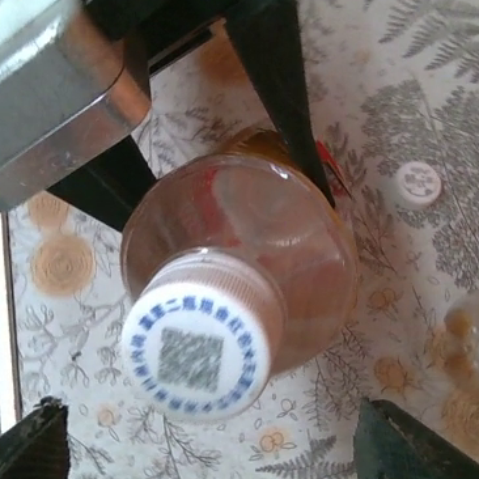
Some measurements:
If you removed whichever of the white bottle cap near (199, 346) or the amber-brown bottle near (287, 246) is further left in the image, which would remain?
The amber-brown bottle
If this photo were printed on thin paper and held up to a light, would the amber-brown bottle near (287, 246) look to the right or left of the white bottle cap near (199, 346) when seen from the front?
Right
